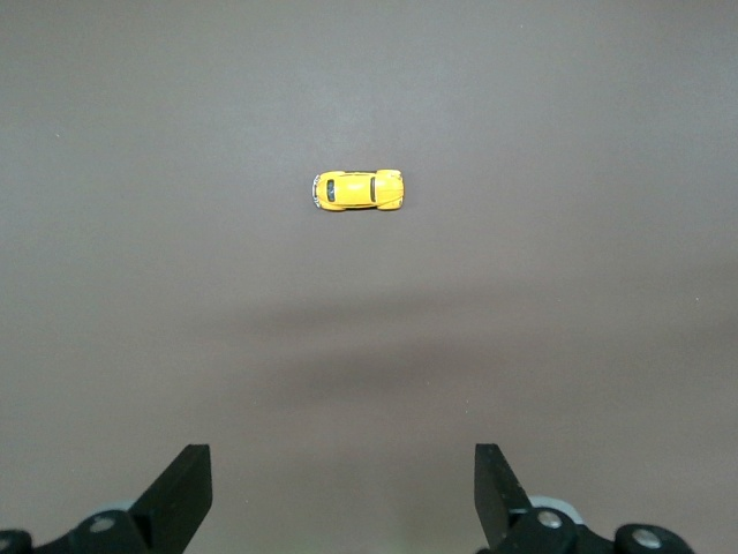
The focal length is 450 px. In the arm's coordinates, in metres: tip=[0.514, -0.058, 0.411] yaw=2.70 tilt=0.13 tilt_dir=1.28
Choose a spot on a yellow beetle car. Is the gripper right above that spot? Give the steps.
Yellow beetle car: pixel (339, 191)
Spot straight below the gripper: (357, 260)
Gap right in the image: about -0.019 m
Gap up in the image: about 0.087 m
Image right, in the arm's axes = (cos(yaw), sin(yaw)) = (cos(2.70), sin(2.70)) = (-0.904, 0.427)
Image up, in the arm's axes = (-sin(yaw), cos(yaw)) = (-0.427, -0.904)
Move = gap right * image right + gap up * image up = -0.019 * (-0.904, 0.427) + 0.087 * (-0.427, -0.904) = (-0.020, -0.087) m
New position = tip + move = (0.514, -0.058) + (-0.020, -0.087) = (0.494, -0.145) m
Distance to move = sqrt((-0.020)^2 + (-0.087)^2) = 0.089 m
Lined up (within 0.02 m)? 0.089 >= 0.02, so no
